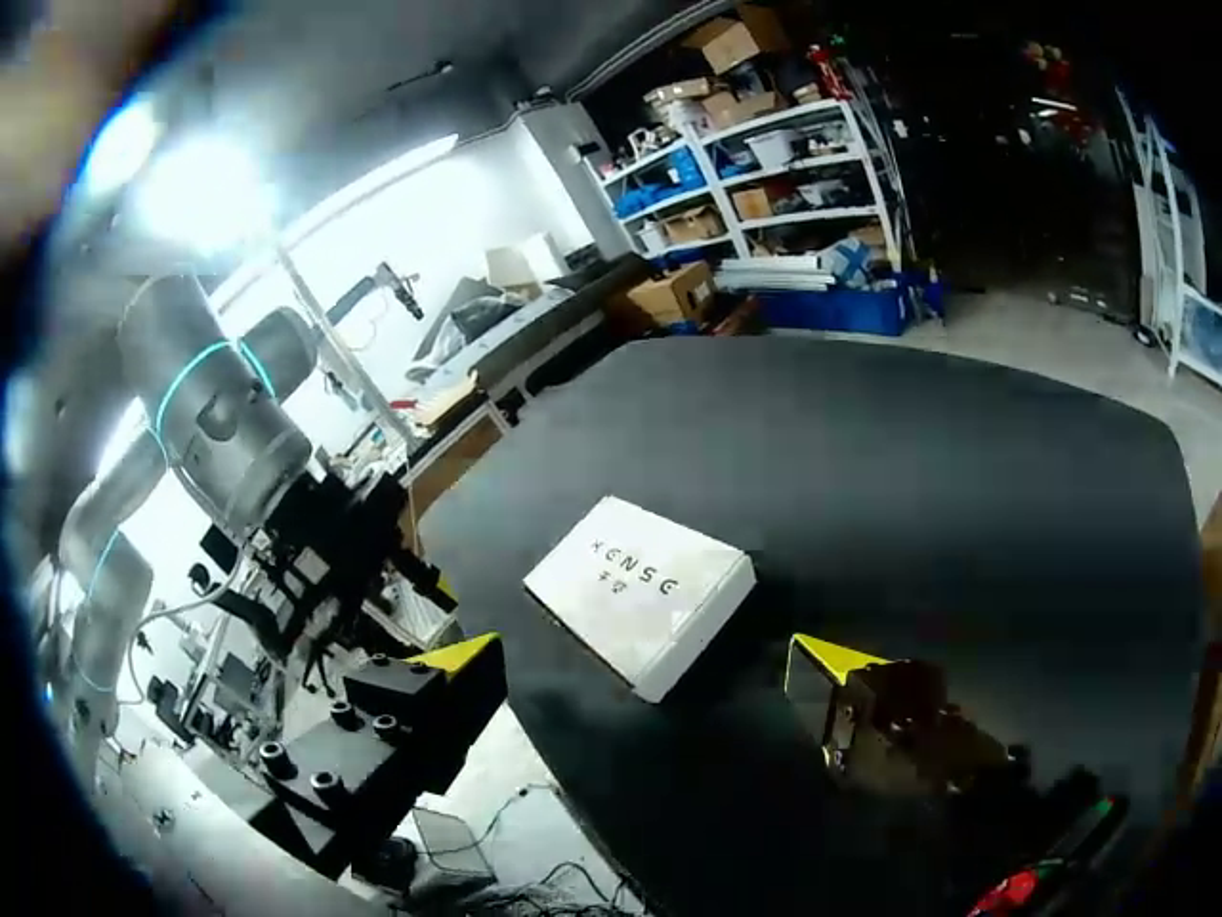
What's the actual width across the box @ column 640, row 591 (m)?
0.145
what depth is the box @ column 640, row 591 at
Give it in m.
0.354
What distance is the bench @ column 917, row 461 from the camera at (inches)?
14.1
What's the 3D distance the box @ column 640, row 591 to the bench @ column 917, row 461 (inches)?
12.7
